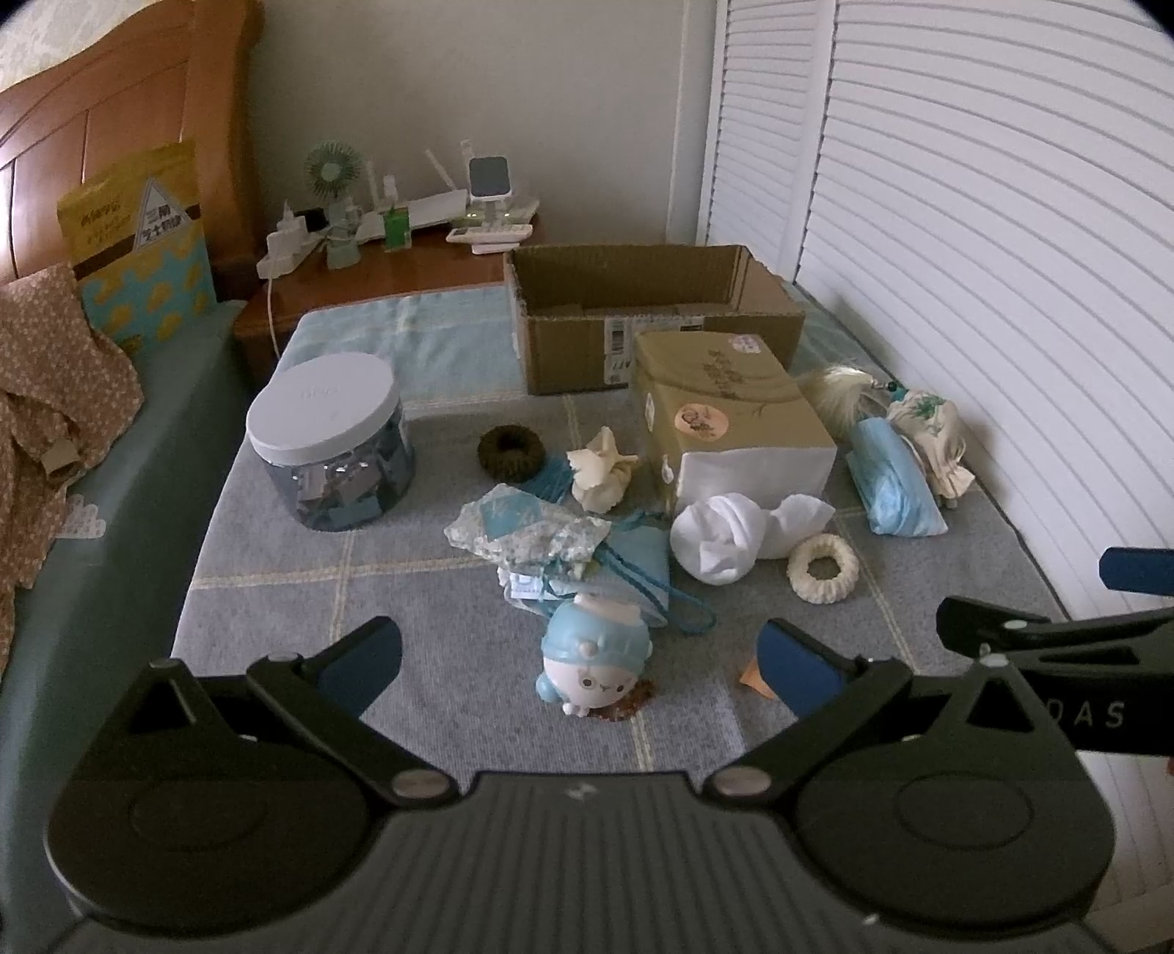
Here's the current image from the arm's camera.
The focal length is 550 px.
How far does the dark scrunchie at (511, 452) sit from the cream scrunchie at (817, 591)? Answer in mm. Leave out the unit.
=> 211
What's the dark scrunchie at (511, 452)'s width? Answer in mm. Leave out the unit.
=> 41
Distance of the dark scrunchie at (511, 452) from the lens? Answer in mm. Leave out the unit.
=> 362
What depth does the camera see the white lid at (320, 409) at? Answer in mm. Leave out the unit.
=> 290
